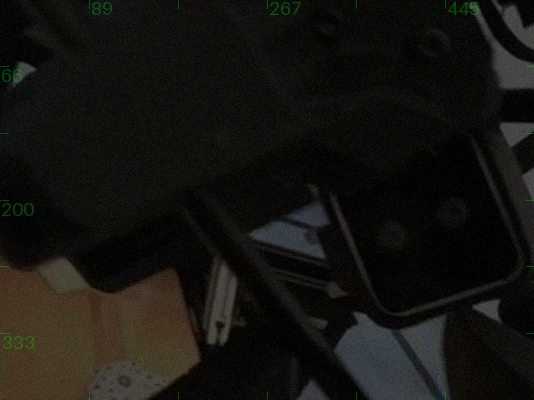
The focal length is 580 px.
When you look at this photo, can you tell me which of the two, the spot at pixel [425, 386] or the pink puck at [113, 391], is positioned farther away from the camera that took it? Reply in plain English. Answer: That would be the spot at pixel [425, 386].
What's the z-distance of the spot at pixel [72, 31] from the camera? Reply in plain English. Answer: Its depth is about 8.2cm.
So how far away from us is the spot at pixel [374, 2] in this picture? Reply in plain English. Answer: The depth is 10.3cm.
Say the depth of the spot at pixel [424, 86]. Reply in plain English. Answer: I'd estimate 10.6cm.
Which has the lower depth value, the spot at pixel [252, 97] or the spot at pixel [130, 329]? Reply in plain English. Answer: Closer: the spot at pixel [252, 97]
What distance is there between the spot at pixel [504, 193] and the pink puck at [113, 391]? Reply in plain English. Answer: That's roughly 32.6cm.
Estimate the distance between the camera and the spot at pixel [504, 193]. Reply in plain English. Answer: I'd estimate 12.9cm.
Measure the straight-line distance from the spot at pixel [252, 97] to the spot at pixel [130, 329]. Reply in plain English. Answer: Close to 44.8cm.
